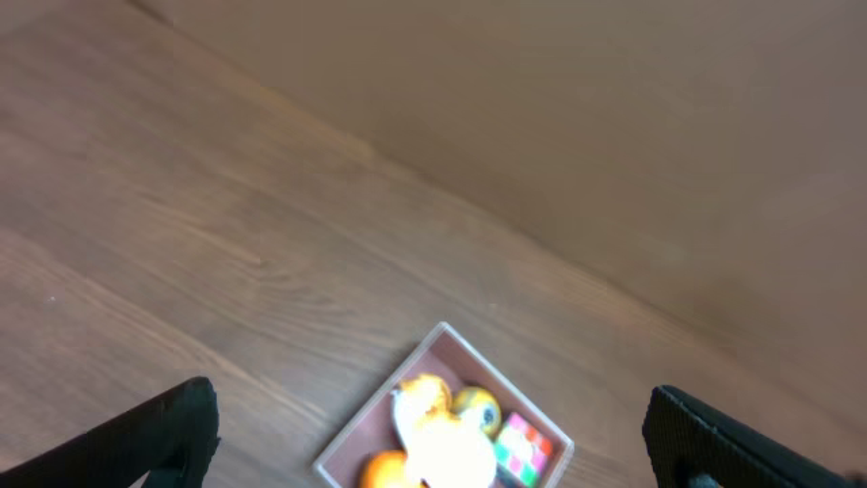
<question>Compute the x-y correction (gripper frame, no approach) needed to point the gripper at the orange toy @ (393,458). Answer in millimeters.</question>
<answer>To line the gripper up with the orange toy @ (393,458) in its own frame, it should move 43 mm to the left and 320 mm down.</answer>
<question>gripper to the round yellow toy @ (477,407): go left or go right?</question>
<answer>I'm going with right.</answer>
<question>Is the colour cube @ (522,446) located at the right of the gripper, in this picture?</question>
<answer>yes</answer>
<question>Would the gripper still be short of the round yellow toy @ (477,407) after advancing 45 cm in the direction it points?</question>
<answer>no</answer>
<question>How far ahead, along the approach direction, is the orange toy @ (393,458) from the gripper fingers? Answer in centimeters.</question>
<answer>Something like 23.5 cm.</answer>
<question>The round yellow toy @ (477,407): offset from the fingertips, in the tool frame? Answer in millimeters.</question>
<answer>Move 47 mm to the right, 305 mm down and 290 mm forward.</answer>
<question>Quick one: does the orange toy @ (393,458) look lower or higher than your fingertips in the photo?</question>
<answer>In the photo, the orange toy @ (393,458) appears lower than the fingertips.</answer>
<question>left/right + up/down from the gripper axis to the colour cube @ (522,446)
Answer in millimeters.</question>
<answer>The alignment correction needed for the colour cube @ (522,446) in the tool frame is 96 mm to the right and 340 mm down.</answer>
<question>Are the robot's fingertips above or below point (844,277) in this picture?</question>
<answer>In the picture, the robot's fingertips are below point (844,277).</answer>
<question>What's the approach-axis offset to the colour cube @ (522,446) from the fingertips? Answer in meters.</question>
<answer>0.267 m more.</answer>
